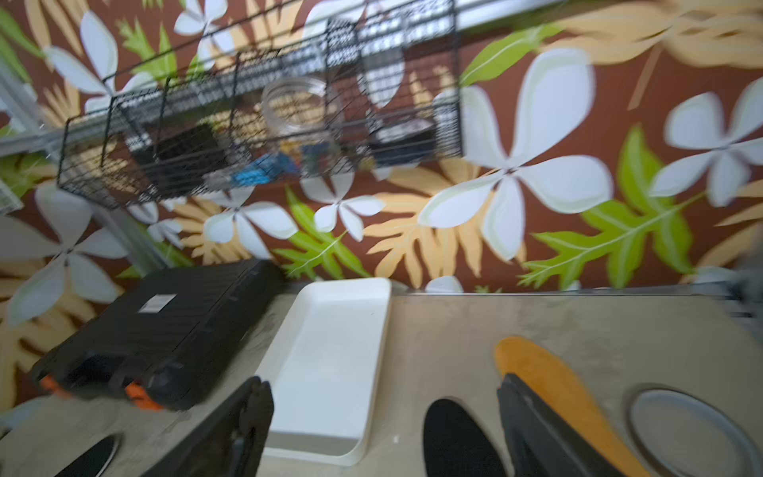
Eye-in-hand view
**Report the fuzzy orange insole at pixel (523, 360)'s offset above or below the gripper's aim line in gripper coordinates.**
20.5 centimeters down

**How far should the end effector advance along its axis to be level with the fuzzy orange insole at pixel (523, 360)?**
18.8 centimeters

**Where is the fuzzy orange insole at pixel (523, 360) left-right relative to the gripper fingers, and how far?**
18.8 centimeters right

